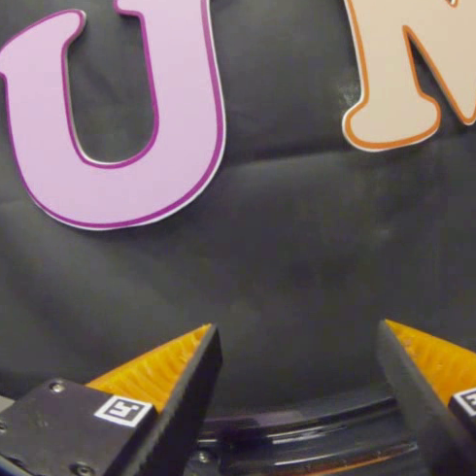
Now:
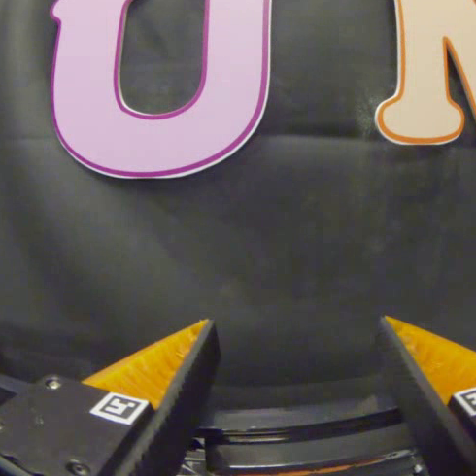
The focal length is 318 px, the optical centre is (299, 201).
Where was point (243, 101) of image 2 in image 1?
[201, 133]
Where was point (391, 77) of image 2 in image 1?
[353, 79]
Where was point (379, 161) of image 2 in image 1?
[356, 170]
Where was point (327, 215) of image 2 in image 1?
[313, 235]
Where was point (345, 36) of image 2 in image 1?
[295, 44]
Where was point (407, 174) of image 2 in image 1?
[388, 179]
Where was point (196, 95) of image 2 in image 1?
[153, 135]
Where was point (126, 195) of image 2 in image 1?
[109, 246]
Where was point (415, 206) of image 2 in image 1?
[402, 210]
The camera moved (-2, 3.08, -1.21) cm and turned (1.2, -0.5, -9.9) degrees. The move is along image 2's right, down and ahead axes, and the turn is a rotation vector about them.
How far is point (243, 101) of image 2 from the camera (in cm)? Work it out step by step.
Match in image 1: (201, 133)
Lens distortion: too large to triangulate
Estimated depth ≈ 28.8 cm
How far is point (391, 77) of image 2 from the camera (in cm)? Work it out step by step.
Match in image 1: (353, 79)
Lens distortion: too large to triangulate
Estimated depth ≈ 30.2 cm
